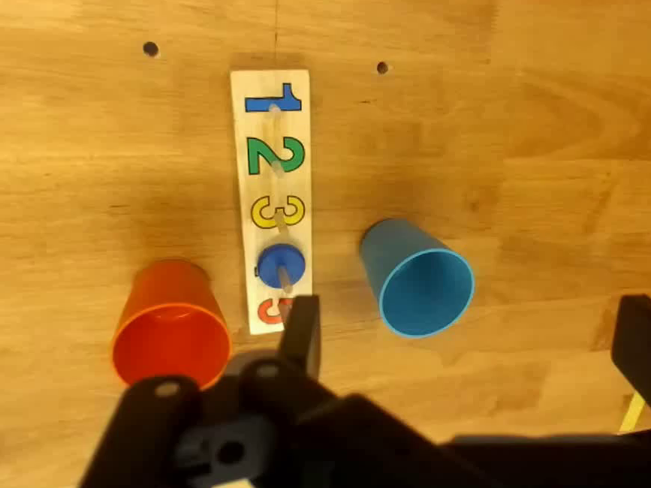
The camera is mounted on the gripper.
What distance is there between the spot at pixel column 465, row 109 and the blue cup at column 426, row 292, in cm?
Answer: Best guess: 15.3 cm.
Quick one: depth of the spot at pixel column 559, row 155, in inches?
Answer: I'd estimate 18.8 in.
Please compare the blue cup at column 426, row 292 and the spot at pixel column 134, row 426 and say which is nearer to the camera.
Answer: The spot at pixel column 134, row 426 sits closer.
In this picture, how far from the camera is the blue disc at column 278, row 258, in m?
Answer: Roughly 0.438 m.
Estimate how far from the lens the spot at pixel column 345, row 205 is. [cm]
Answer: 45.1 cm or so.
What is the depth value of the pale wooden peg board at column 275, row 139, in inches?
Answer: Somewhere near 16.0 in.
